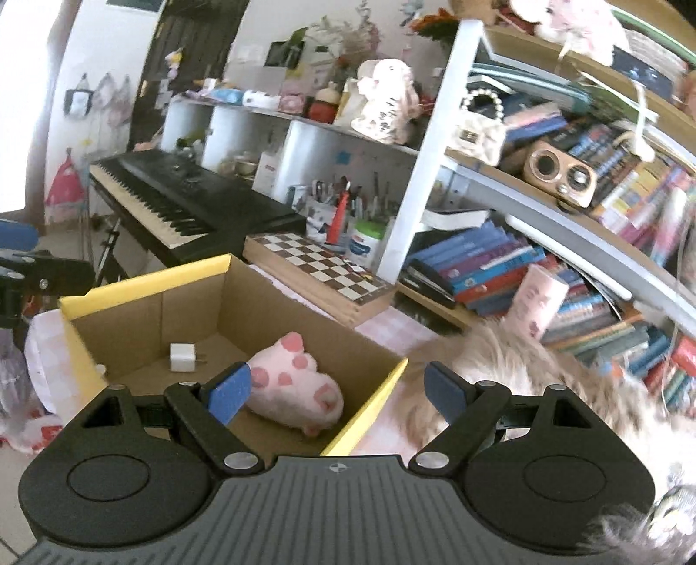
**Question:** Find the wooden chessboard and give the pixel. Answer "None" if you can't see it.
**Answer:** <322, 270>

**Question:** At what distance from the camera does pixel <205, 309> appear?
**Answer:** 0.370 m

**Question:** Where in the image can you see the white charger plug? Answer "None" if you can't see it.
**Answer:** <182, 357>

